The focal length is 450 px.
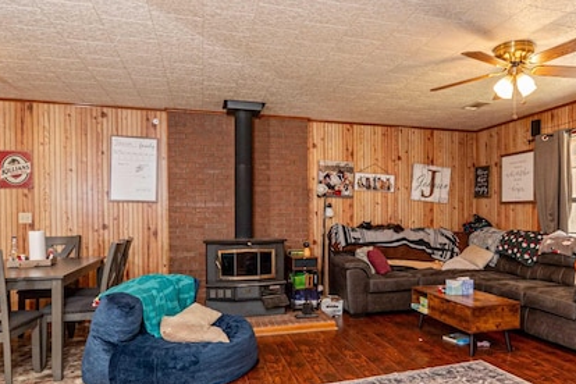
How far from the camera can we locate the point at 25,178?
5628mm

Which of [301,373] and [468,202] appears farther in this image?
[468,202]

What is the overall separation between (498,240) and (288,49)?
12.0 ft

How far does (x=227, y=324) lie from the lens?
360cm

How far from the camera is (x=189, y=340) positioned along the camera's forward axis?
312 cm

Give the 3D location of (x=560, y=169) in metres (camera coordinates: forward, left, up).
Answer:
(5.01, -3.23, 0.28)

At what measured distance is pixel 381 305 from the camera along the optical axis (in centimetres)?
505

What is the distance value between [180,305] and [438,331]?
8.15ft

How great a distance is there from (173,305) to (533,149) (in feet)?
15.6

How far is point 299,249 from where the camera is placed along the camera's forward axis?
6.09 metres

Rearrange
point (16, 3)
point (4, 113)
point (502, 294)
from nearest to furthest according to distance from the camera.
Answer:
point (16, 3), point (502, 294), point (4, 113)

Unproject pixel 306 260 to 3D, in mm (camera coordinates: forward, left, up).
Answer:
(5453, -245, -848)

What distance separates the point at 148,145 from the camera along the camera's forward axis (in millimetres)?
5871

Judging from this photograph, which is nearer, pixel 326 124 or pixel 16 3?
pixel 16 3

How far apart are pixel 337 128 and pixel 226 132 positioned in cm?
154

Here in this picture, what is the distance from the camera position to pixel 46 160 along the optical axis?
5.68 meters

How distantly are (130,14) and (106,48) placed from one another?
2.43 ft

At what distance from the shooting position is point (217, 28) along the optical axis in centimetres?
335

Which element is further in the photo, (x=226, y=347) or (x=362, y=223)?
(x=362, y=223)

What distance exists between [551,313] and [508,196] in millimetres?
2650

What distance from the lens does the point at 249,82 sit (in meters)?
4.68

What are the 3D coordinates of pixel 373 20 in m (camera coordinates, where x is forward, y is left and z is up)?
(3.09, -0.60, 1.17)

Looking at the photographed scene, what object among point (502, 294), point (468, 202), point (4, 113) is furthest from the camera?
point (468, 202)
